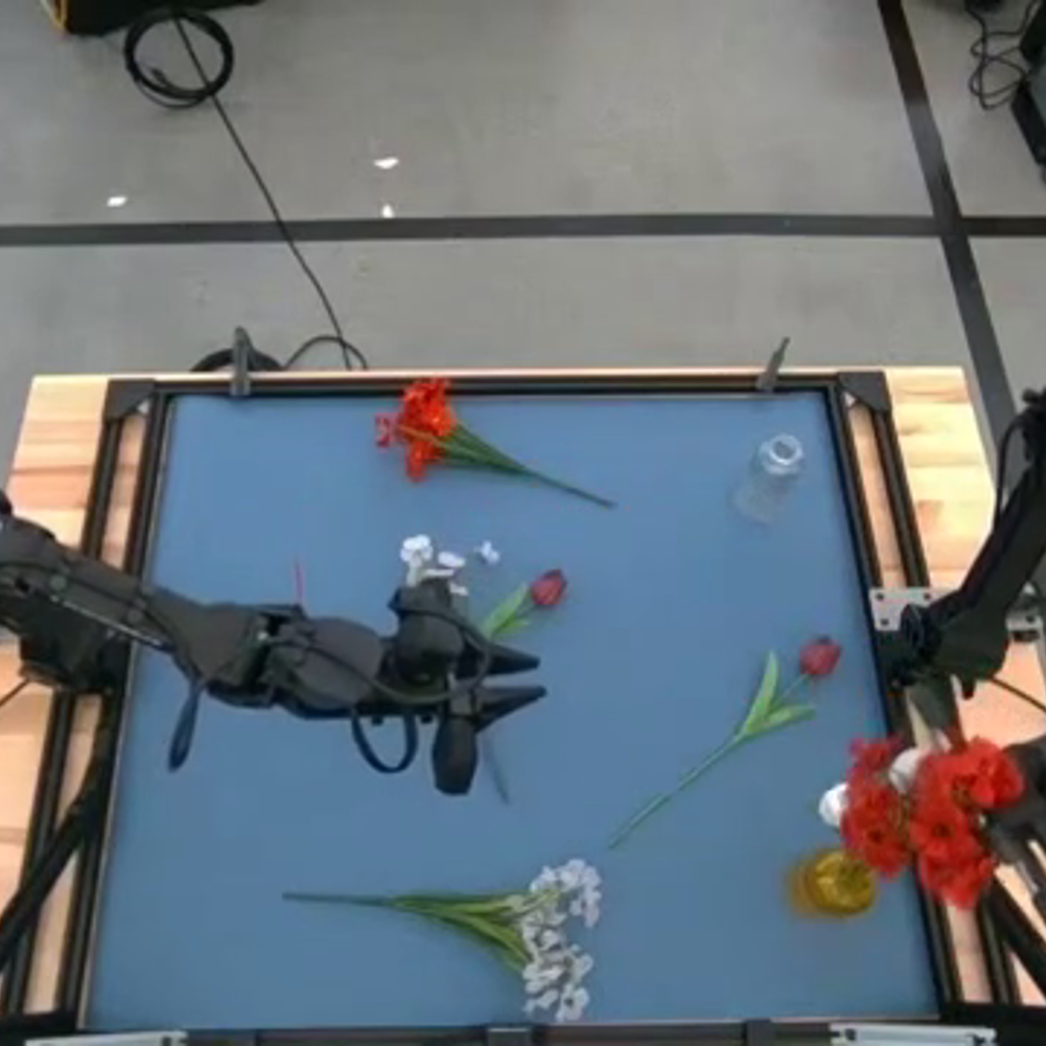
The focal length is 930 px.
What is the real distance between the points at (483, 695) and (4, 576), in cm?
36.5
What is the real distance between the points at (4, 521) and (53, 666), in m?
0.27
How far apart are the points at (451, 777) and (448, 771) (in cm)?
1.0
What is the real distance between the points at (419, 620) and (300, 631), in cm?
9.8
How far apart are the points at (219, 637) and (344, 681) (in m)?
0.12
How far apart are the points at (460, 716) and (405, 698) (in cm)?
5.2
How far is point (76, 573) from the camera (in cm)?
67.5
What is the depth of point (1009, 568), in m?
0.85
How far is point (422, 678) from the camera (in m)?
0.73
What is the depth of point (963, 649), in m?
0.89
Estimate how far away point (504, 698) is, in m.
0.76
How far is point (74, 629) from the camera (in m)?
0.89
